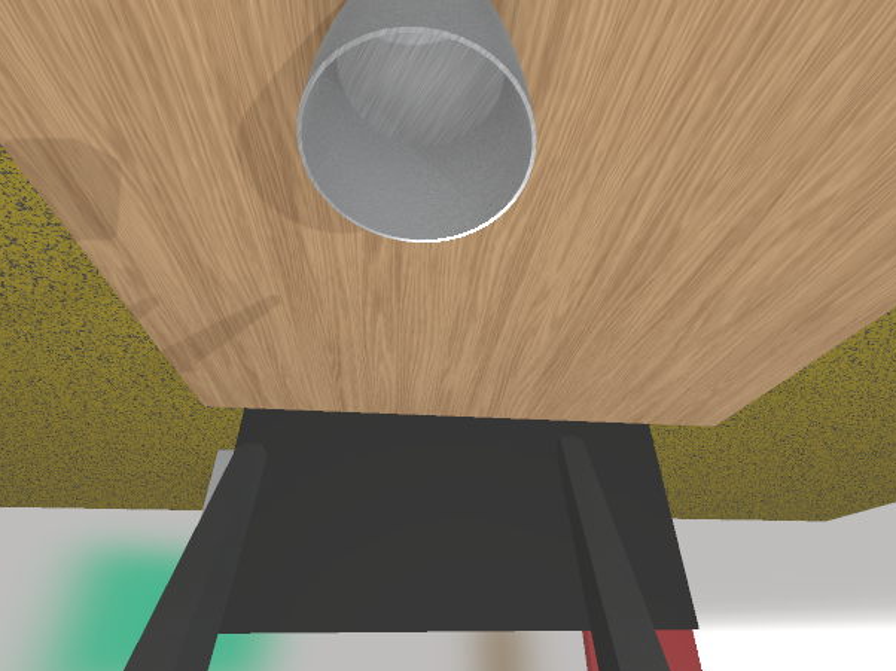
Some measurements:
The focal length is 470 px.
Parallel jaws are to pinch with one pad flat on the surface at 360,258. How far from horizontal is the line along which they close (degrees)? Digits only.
90

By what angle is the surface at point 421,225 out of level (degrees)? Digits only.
89

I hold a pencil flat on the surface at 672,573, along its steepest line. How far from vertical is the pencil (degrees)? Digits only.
0

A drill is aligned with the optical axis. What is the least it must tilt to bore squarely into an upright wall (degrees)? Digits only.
34

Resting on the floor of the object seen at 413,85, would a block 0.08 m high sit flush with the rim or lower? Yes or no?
No

